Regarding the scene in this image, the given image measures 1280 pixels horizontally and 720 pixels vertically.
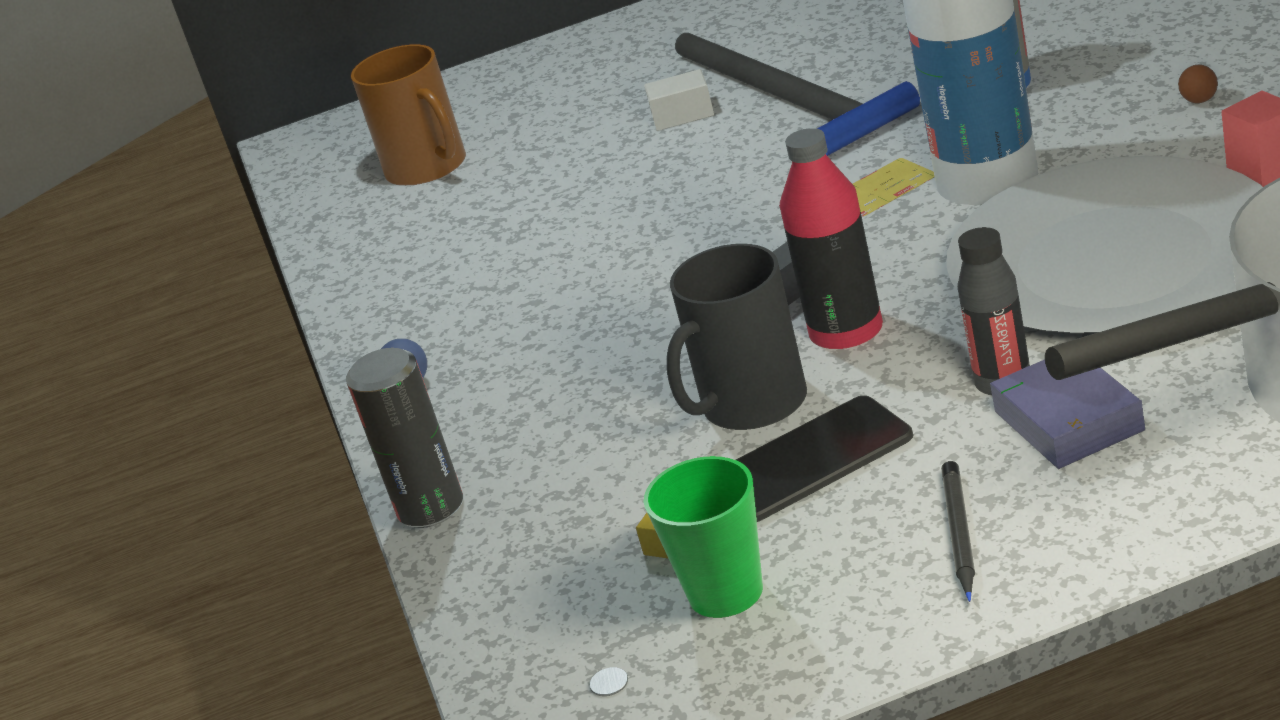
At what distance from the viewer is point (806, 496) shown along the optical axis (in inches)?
58.52

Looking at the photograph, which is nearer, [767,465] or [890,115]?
[767,465]

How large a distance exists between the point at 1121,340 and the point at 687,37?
2.981 ft

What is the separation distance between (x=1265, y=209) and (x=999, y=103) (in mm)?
305

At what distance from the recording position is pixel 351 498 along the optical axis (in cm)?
321.7

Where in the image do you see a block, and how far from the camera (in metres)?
[679, 99], 2.014 metres

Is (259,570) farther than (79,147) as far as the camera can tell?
No

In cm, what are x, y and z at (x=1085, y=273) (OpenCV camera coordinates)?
(35.0, -6.8, 163.6)

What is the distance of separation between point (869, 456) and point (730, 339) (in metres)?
0.134

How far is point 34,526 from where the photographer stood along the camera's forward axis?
132.43 inches

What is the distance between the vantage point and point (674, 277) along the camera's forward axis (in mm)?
1558

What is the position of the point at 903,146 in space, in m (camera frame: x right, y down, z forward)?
(0.239, -0.194, 1.887)

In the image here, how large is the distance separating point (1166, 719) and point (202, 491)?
5.274ft

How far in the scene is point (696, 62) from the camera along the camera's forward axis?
214.0cm

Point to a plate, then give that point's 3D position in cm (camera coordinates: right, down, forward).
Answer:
[1114, 239], at (38.0, -9.7, 166.7)

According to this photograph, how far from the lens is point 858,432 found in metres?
1.523

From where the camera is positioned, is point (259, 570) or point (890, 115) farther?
point (259, 570)

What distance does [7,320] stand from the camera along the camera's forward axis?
400.2 cm

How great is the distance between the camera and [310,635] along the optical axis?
9.686 ft
